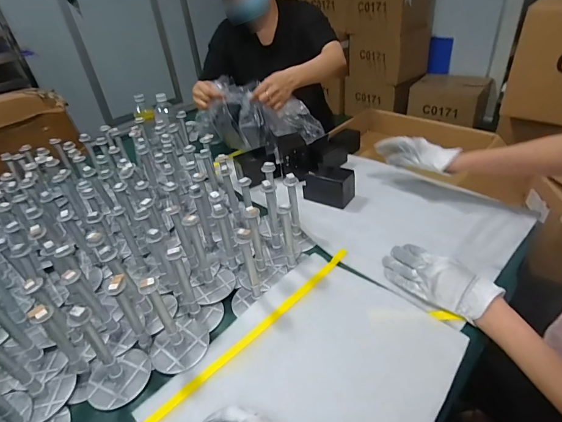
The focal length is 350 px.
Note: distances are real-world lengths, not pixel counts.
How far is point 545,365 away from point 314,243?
0.412m

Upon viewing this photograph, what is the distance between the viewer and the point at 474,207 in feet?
2.532

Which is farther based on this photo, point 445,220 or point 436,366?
point 445,220

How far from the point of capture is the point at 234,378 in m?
0.507

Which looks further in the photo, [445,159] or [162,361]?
[445,159]

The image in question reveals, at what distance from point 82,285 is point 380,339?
0.471 m

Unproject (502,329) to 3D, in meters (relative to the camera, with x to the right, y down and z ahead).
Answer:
(0.317, 0.169, 0.501)

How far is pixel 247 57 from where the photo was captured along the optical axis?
1.285 metres

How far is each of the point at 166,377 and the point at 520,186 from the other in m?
1.057

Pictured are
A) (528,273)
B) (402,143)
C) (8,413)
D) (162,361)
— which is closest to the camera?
(8,413)

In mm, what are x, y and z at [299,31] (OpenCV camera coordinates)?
(65, -627, 1224)

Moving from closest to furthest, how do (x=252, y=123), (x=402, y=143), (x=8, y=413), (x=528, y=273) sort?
(x=8, y=413)
(x=528, y=273)
(x=402, y=143)
(x=252, y=123)

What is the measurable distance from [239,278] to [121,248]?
0.988 ft

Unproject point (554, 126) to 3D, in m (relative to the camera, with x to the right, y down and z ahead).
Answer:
(0.918, -0.283, 1.173)

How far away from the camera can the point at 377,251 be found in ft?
2.275

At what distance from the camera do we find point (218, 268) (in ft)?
2.291

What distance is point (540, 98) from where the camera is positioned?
116.9cm

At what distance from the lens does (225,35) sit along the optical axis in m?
1.260

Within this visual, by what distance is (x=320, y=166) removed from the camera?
0.903m

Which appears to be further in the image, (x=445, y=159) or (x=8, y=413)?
(x=445, y=159)

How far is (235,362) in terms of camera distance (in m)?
0.527

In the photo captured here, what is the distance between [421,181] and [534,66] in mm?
676

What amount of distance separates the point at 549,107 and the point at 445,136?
1.064ft
